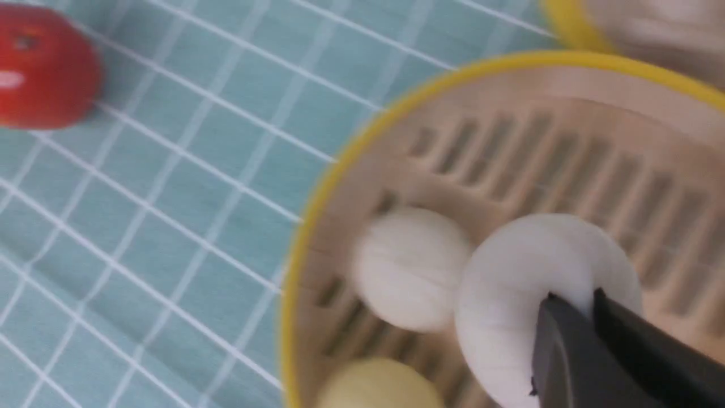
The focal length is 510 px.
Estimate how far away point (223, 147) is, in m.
0.343
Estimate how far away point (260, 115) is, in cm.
34.0
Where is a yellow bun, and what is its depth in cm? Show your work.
Location: (376, 383)
Endpoints: (327, 383), (430, 383)
Span in pixels = 430 − 327 = 103 px
Actual span ≈ 4.2 cm
Depth = focal length × actual span ÷ span in pixels = 510 × 4.2 ÷ 103 = 20.8 cm
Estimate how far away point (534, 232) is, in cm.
12.8
